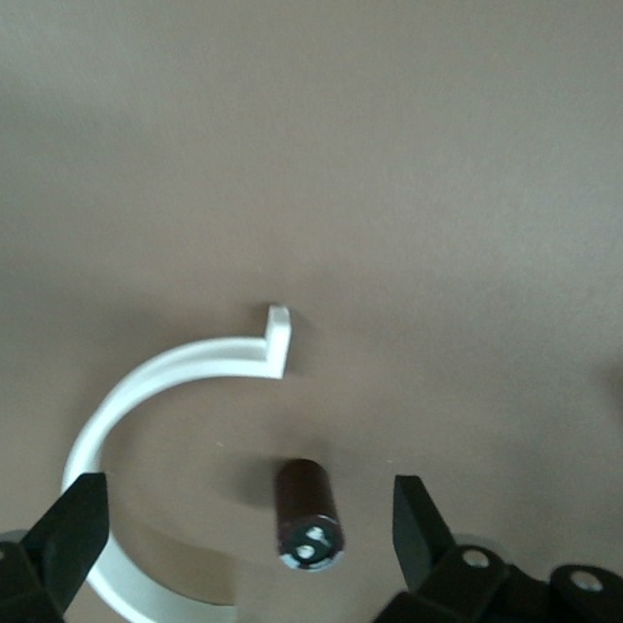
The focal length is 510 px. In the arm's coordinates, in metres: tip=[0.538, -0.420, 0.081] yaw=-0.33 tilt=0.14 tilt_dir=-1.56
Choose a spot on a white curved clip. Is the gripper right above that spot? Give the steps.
White curved clip: at (165, 369)
Where the gripper would land: (252, 402)
Error right in the picture ≈ -0.037 m
Error up in the picture ≈ 0.027 m
Picture right, in the arm's axes = (cos(yaw), sin(yaw)) = (cos(-0.33), sin(-0.33)) = (0.946, -0.324)
Picture up, in the arm's axes = (-sin(yaw), cos(yaw)) = (0.324, 0.946)
Move = error right · picture right + error up · picture up = -0.037 · (0.946, -0.324) + 0.027 · (0.324, 0.946) = (-0.026, 0.038) m
Target = tip + move = (0.538, -0.420) + (-0.026, 0.038) = (0.512, -0.382) m
Length of the move = √((-0.026)² + 0.038²) = 0.046 m
Lined up (within 0.02 m)? 0.046 ≥ 0.02, so no
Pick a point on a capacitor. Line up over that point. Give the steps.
Capacitor: at (307, 516)
Where the gripper would land: (252, 402)
Error right in the picture ≈ 0.023 m
Error up in the picture ≈ -0.036 m
Picture right, in the arm's axes = (cos(yaw), sin(yaw)) = (cos(-0.33), sin(-0.33)) = (0.946, -0.324)
Picture up, in the arm's axes = (-sin(yaw), cos(yaw)) = (0.324, 0.946)
Move = error right · picture right + error up · picture up = 0.023 · (0.946, -0.324) + (-0.036) · (0.324, 0.946) = (0.010, -0.042) m
Target = tip + move = (0.538, -0.420) + (0.010, -0.042) = (0.548, -0.462) m
Length of the move = √(0.010² + (-0.042)²) = 0.043 m
Already lined up (within 0.02 m)? 0.043 ≥ 0.02, so no
